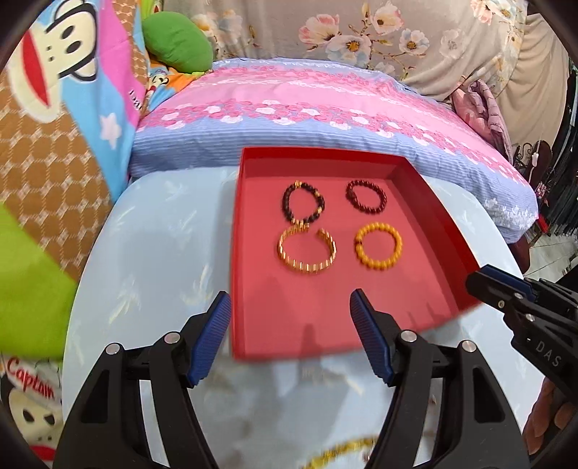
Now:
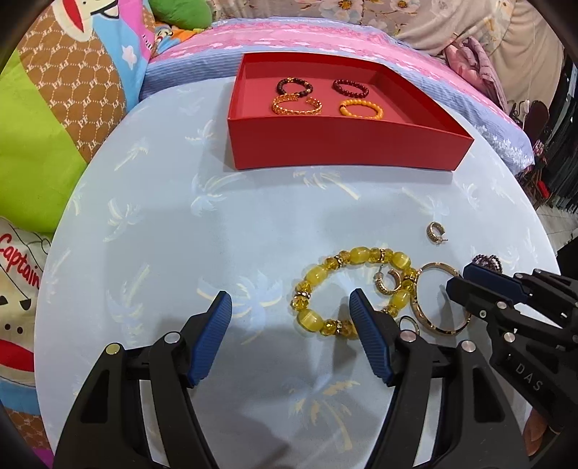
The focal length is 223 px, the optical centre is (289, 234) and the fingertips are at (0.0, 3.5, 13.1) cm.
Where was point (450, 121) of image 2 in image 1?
[468, 255]
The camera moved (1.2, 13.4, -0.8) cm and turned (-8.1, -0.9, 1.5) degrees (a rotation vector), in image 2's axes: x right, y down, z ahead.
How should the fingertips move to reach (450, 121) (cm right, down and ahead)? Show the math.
Same point in image 1: (468, 255)
Lens distortion: too large to triangulate
Depth by eye: about 18.3 cm
Right of the camera: about 18.8 cm
Down from the camera: about -13.1 cm
Offset = (right, down, depth) - fingertips = (18.8, -13.1, 18.3) - (0.0, 3.5, 13.1) = (18.8, -16.6, 5.2) cm
Between the fingers? no
